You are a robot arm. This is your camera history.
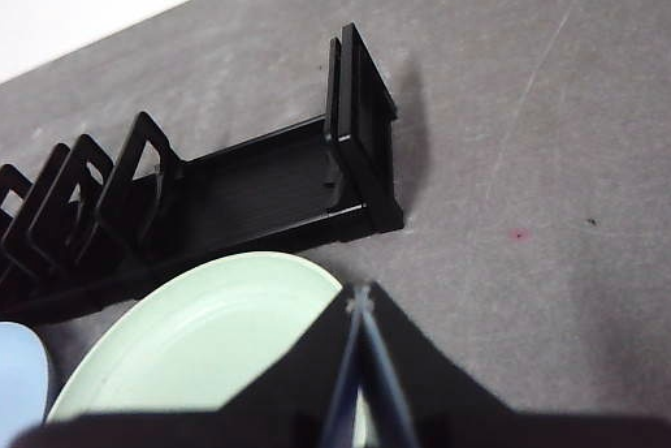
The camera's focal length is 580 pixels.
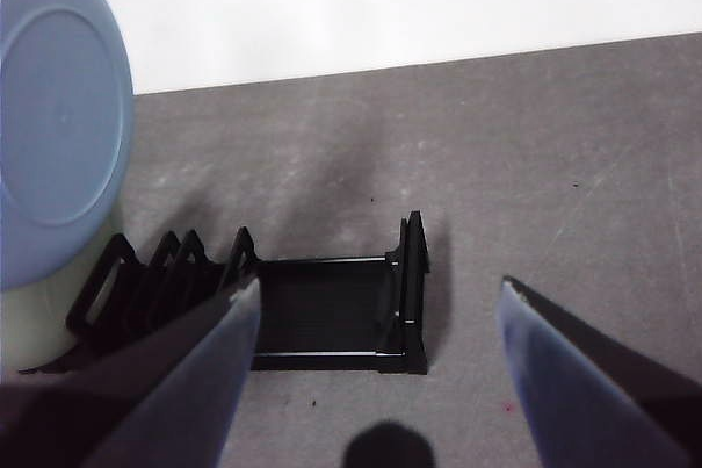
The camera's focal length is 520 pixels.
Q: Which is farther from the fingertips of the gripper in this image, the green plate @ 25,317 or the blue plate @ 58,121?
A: the green plate
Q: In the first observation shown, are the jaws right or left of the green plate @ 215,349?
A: right
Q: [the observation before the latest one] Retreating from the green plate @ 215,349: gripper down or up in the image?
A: up
